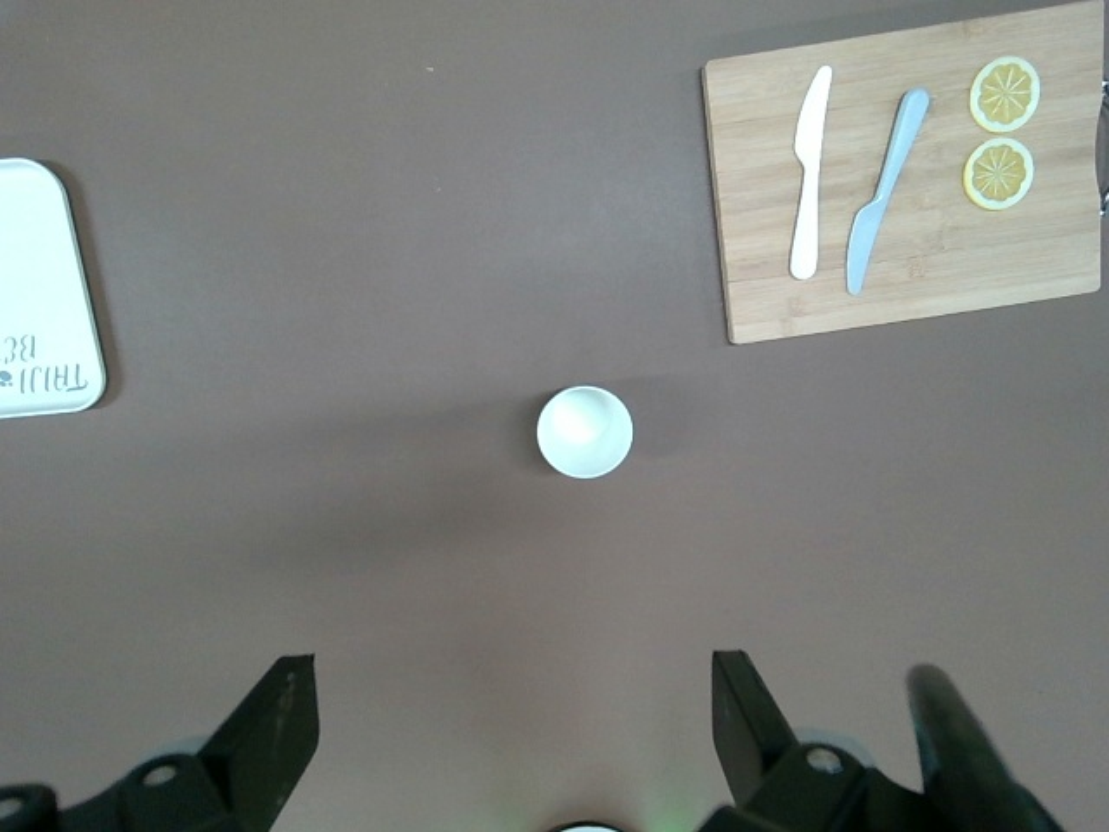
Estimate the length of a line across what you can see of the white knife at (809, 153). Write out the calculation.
Physical span ≈ 16.7 cm
Endpoints: (800, 278), (815, 76)
Apparent span = √((815 − 800)² + (278 − 76)²) = 203 px
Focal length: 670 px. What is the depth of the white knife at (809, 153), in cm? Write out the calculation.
Distance = focal length × physical span / apparent span = 670 × 16.7 / 203 = 55.1 cm
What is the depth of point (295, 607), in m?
0.651
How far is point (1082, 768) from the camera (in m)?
0.687
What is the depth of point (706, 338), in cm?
60.7
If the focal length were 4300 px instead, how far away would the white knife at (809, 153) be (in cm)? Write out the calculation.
Distance = focal length × physical span / apparent span = 4300 × 16.7 / 203 = 353.7 cm
